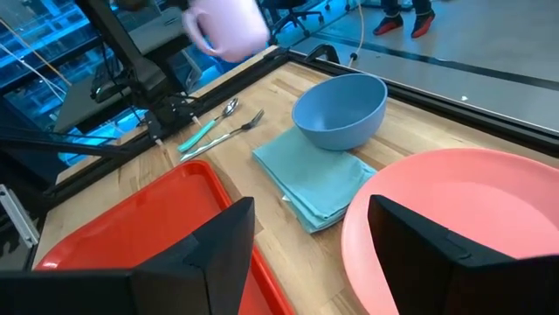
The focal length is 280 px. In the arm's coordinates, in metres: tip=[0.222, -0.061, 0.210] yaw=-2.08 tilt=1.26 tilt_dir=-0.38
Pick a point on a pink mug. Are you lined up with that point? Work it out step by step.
Pink mug: at (241, 42)
Where the gripper would land if lowered straight down: below the picture
Error right in the picture: about -0.082 m
Error up in the picture: about 0.333 m
Picture right, in the arm's axes = (cos(yaw), sin(yaw)) = (cos(-2.08), sin(-2.08)) = (-0.487, -0.873)
Picture up, in the arm's axes = (-sin(yaw), cos(yaw)) = (0.873, -0.487)
Move = error right * picture right + error up * picture up = -0.082 * (-0.487, -0.873) + 0.333 * (0.873, -0.487) = (0.331, -0.091) m
Target = tip + move = (0.222, -0.061) + (0.331, -0.091) = (0.553, -0.152) m
Distance to move = sqrt(0.331^2 + (-0.091)^2) = 0.343 m
Lined up (within 0.02 m)? 0.343 >= 0.02, so no
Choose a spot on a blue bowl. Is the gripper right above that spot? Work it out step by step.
Blue bowl: at (341, 108)
Where the gripper would land if lowered straight down: below the picture
Error right in the picture: about 0.018 m
Error up in the picture: about 0.370 m
Picture right, in the arm's axes = (cos(yaw), sin(yaw)) = (cos(-2.08), sin(-2.08)) = (-0.487, -0.873)
Picture up, in the arm's axes = (-sin(yaw), cos(yaw)) = (0.873, -0.487)
Move = error right * picture right + error up * picture up = 0.018 * (-0.487, -0.873) + 0.370 * (0.873, -0.487) = (0.314, -0.196) m
Target = tip + move = (0.222, -0.061) + (0.314, -0.196) = (0.536, -0.257) m
Distance to move = sqrt(0.314^2 + (-0.196)^2) = 0.370 m
Lined up (within 0.02 m)? 0.370 >= 0.02, so no
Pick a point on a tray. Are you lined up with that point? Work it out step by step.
Tray: at (181, 200)
Where the gripper would land if lowered straight down: below the picture
Error right in the picture: about -0.297 m
Error up in the picture: about 0.269 m
Picture right, in the arm's axes = (cos(yaw), sin(yaw)) = (cos(-2.08), sin(-2.08)) = (-0.487, -0.873)
Picture up, in the arm's axes = (-sin(yaw), cos(yaw)) = (0.873, -0.487)
Move = error right * picture right + error up * picture up = -0.297 * (-0.487, -0.873) + 0.269 * (0.873, -0.487) = (0.379, 0.128) m
Target = tip + move = (0.222, -0.061) + (0.379, 0.128) = (0.601, 0.067) m
Distance to move = sqrt(0.379^2 + 0.128^2) = 0.400 m
Lined up (within 0.02 m)? 0.400 >= 0.02, so no
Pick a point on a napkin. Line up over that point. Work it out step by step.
Napkin: at (319, 176)
Where the gripper would land if lowered straight down: below the picture
Error right in the picture: about -0.041 m
Error up in the picture: about 0.235 m
Picture right, in the arm's axes = (cos(yaw), sin(yaw)) = (cos(-2.08), sin(-2.08)) = (-0.487, -0.873)
Picture up, in the arm's axes = (-sin(yaw), cos(yaw)) = (0.873, -0.487)
Move = error right * picture right + error up * picture up = -0.041 * (-0.487, -0.873) + 0.235 * (0.873, -0.487) = (0.225, -0.079) m
Target = tip + move = (0.222, -0.061) + (0.225, -0.079) = (0.447, -0.140) m
Distance to move = sqrt(0.225^2 + (-0.079)^2) = 0.238 m
Already lined up (within 0.02 m)? 0.238 >= 0.02, so no
